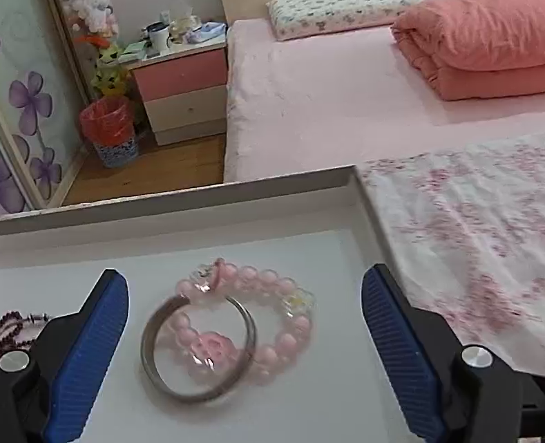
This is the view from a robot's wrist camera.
The distance between the camera and the cuff at pixel (198, 354) comes out to 22 cm.
From the viewpoint of this photo, the surface at (45, 64) is 175 cm away.
Seen from the camera, the surface at (465, 122) lies at a depth of 95 cm.
Along the camera's viewing axis, the surface at (164, 186) is 177 cm out.
The distance from the camera to the surface at (183, 141) is 204 cm.
The camera is separated from the surface at (194, 437) by 19 cm.
